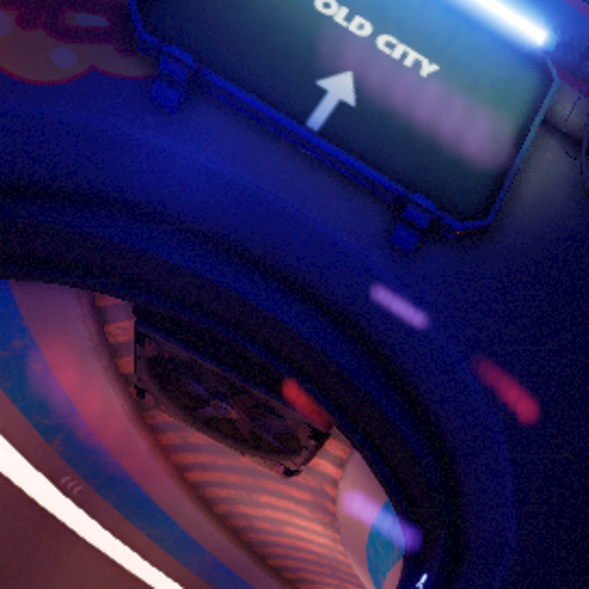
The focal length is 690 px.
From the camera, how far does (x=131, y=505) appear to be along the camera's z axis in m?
30.9

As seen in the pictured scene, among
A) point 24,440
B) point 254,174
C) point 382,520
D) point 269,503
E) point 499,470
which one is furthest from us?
point 269,503

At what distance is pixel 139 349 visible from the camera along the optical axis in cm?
1909

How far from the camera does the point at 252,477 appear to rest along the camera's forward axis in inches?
1084

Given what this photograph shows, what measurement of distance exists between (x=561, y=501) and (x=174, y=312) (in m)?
9.96

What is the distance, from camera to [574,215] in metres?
14.9

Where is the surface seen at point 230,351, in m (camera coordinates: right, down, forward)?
(-1.51, 1.57, 17.92)

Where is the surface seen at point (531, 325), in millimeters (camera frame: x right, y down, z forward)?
(4724, 653, 13244)

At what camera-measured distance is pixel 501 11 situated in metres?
15.6

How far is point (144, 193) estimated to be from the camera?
1507 cm

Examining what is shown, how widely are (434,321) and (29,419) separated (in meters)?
16.4

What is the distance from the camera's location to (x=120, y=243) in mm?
15331

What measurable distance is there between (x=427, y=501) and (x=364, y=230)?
622 cm

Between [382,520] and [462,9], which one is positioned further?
[382,520]

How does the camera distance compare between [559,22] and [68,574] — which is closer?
[559,22]

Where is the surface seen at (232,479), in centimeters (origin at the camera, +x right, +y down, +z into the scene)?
(-246, 786, 2873)

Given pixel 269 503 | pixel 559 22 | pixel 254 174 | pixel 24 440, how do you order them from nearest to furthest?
pixel 254 174 < pixel 559 22 < pixel 24 440 < pixel 269 503

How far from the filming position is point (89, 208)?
51.0 feet

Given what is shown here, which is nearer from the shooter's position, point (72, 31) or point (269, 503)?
point (72, 31)

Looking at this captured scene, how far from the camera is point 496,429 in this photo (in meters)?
12.1

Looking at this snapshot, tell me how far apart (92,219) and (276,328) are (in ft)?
14.4

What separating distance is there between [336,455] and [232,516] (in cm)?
1409

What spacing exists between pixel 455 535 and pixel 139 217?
31.0 feet
